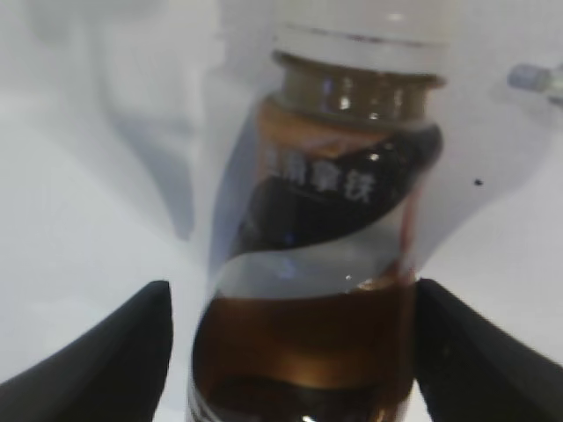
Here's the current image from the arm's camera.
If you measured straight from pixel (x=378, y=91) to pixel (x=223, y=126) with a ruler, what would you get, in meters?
About 0.044 m apart.
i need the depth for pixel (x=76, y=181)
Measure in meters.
0.138 m.
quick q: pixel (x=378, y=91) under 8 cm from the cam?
No.
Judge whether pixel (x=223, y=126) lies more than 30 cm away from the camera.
No.
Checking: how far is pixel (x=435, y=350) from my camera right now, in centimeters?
I'd say 10.1 cm.
